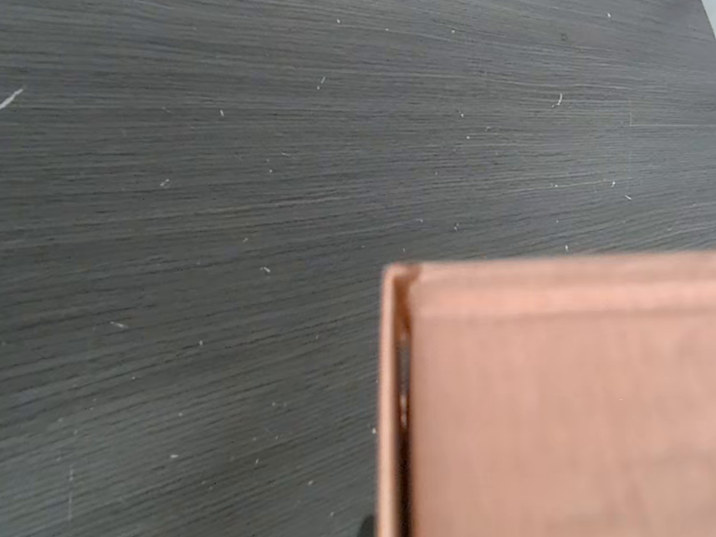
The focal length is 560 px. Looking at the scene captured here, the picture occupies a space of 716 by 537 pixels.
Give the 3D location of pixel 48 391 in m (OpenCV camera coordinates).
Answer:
(-0.103, 0.038, 0.203)

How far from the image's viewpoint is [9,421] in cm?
19.6

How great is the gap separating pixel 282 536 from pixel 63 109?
17.7 cm

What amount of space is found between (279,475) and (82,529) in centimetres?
6.9

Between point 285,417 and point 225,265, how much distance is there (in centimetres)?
6.5

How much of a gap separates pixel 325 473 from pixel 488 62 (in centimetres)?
26.5

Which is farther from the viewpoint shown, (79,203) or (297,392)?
(297,392)

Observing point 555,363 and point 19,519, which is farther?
point 19,519

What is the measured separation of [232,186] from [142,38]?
71 millimetres

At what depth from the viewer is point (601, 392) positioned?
5.1cm

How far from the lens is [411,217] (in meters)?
0.301

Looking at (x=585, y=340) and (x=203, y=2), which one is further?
(x=203, y=2)

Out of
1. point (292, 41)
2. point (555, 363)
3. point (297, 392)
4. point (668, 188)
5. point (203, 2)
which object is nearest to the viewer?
point (555, 363)

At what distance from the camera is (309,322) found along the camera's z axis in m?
0.257

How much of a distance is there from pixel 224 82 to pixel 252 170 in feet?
0.136

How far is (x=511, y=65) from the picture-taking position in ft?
1.240

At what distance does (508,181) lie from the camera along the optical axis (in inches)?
13.67

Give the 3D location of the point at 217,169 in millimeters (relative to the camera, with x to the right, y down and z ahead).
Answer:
(-60, -42, 252)

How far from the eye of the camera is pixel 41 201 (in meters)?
0.215

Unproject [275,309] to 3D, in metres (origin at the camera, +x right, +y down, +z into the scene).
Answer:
(-0.034, 0.016, 0.250)

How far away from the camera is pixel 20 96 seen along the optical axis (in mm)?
219

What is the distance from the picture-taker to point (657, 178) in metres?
0.442

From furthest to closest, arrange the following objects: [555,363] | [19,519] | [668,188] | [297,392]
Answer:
[668,188] → [297,392] → [19,519] → [555,363]
